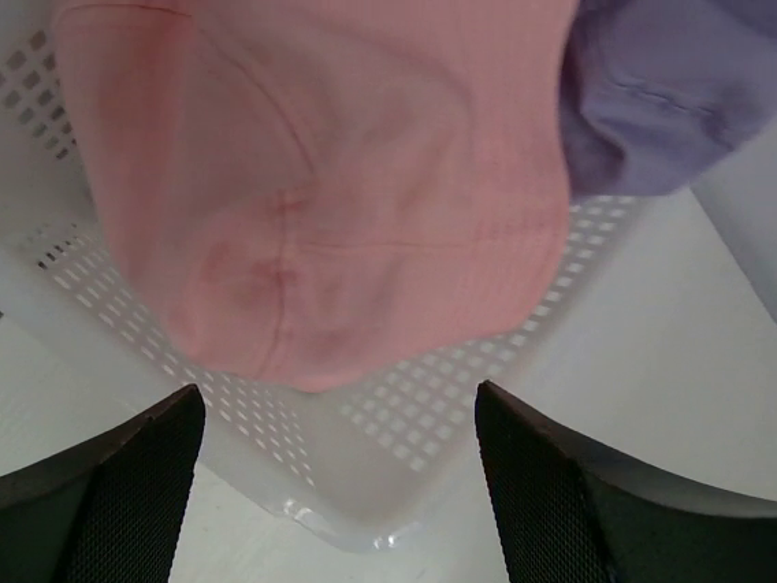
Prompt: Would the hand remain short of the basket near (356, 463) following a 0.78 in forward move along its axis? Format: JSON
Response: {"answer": true}

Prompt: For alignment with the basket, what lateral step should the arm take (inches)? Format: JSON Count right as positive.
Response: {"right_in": 0.3}

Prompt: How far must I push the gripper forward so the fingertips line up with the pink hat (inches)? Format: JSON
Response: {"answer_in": 3.1}

